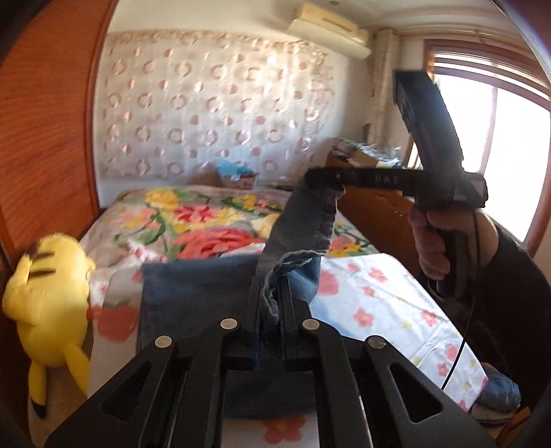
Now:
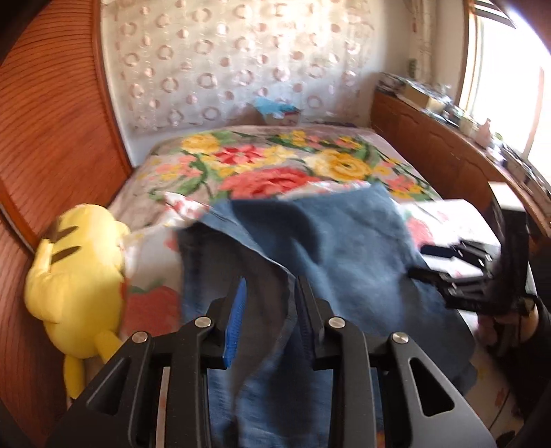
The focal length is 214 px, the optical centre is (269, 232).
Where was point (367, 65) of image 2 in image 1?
[323, 131]
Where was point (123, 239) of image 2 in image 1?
[90, 273]
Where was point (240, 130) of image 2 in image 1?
[198, 190]
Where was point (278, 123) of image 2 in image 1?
[233, 185]
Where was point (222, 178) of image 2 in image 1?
[177, 234]
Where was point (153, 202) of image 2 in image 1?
[116, 247]
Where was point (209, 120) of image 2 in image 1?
[173, 175]
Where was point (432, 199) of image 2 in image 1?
[366, 255]
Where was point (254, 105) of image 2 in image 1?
[215, 165]
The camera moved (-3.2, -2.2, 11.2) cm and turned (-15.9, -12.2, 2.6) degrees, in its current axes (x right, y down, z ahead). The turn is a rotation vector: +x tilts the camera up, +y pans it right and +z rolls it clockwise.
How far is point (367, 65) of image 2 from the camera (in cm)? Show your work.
Match in image 1: (323, 131)
Lens distortion: too large to triangulate
Depth by eye ≈ 136.3 cm
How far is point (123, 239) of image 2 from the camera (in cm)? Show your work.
Match in image 1: (90, 273)
Lens distortion: too large to triangulate
Depth by eye ≈ 46.4 cm
